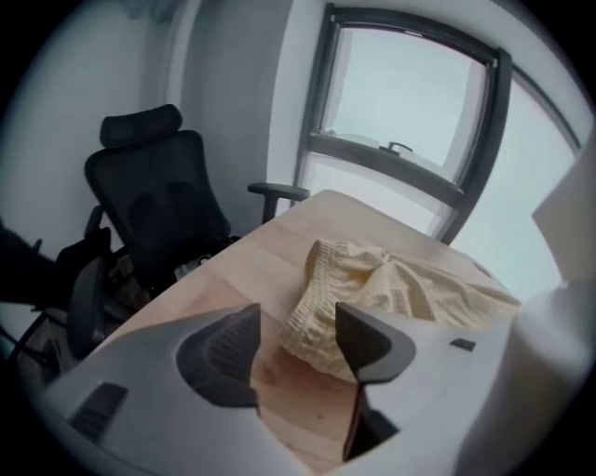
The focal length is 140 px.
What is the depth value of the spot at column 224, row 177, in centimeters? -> 75.7 centimeters.
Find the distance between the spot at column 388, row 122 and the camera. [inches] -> Its depth is about 20.5 inches.
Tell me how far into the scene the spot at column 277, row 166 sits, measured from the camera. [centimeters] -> 64.1 centimeters or so.
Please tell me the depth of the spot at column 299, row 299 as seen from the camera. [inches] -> I'd say 6.3 inches.
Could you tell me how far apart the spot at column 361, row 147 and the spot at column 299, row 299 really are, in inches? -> Best guess: 30.1 inches.
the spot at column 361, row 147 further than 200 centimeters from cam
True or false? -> false
